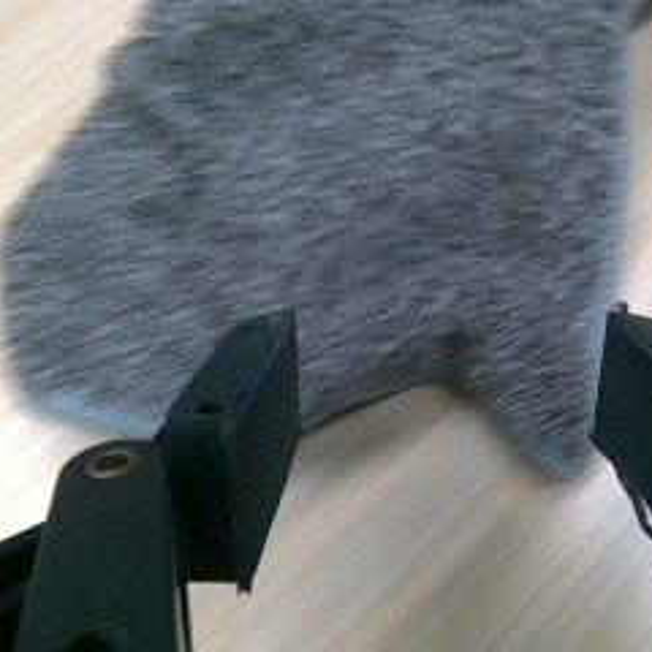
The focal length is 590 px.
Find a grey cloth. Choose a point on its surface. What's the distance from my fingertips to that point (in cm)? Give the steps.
Where the fingertips would meet: at (449, 365), depth ~ 11.4 cm
Grey cloth: at (340, 158), depth ~ 16.3 cm
Ahead = object depth - fingertip depth = 16.3 - 11.4 = 4.9 cm
Right of the fingertips ~ -2.6 cm
Down from the fingertips ~ -5.4 cm
Total distance = sqrt(ahead**2 + right**2 + down**2) = sqrt(4.9**2 + (-2.6)**2 + (-5.4)**2) = 7.7 cm
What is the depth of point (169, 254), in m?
0.158
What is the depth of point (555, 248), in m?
0.150
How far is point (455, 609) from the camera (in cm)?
12.3
